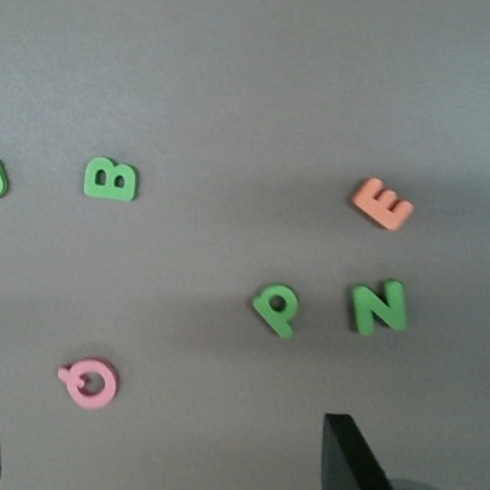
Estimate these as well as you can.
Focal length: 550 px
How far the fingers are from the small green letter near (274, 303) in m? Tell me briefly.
The separation between the fingertips and the small green letter near (274, 303) measures 0.198 meters.
